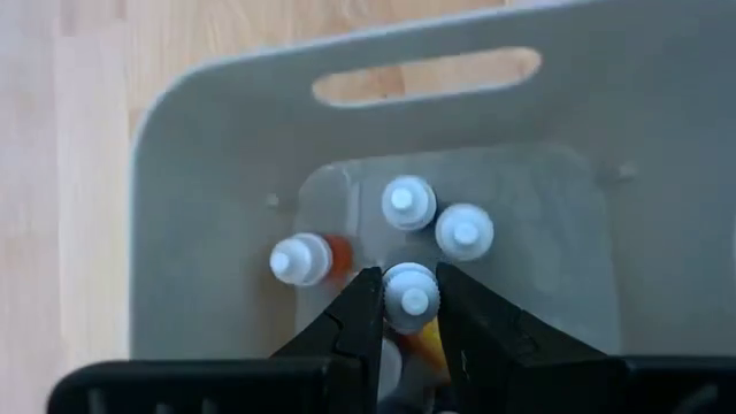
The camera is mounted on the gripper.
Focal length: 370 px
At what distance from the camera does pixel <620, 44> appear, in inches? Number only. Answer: 3.2
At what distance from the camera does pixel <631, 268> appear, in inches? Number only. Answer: 4.9
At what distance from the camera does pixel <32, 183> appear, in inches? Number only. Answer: 7.9
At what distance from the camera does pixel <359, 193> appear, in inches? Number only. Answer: 6.2
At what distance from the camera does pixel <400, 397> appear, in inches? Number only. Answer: 5.3
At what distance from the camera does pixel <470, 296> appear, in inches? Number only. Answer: 3.3
